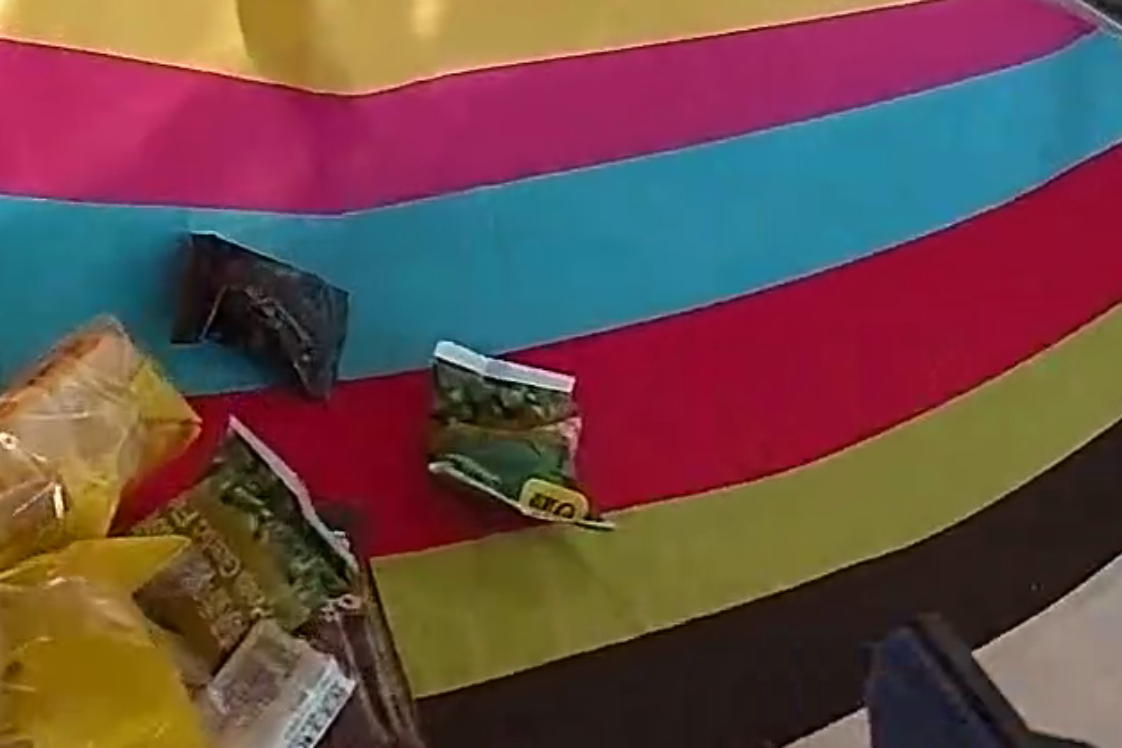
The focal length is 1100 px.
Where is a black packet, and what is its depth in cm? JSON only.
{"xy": [256, 314], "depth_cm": 30.4}
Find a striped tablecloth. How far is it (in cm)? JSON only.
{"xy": [605, 221], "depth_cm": 38.6}
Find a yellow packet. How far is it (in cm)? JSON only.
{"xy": [86, 725], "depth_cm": 16.9}
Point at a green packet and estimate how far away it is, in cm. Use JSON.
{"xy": [505, 426], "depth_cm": 30.2}
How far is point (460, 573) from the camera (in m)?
0.274
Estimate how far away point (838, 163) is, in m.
0.424
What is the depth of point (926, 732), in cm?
9.4
